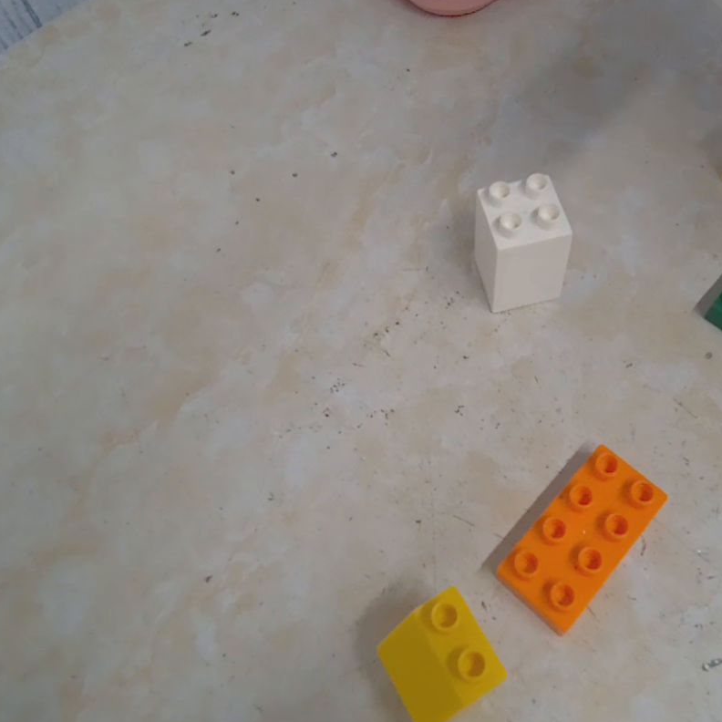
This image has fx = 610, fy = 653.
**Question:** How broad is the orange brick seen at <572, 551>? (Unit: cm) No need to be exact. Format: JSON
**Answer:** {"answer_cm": 3}

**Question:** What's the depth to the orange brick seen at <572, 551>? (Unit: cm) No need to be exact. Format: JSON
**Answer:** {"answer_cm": 22}

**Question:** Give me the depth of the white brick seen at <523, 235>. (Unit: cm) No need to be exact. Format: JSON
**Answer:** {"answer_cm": 24}

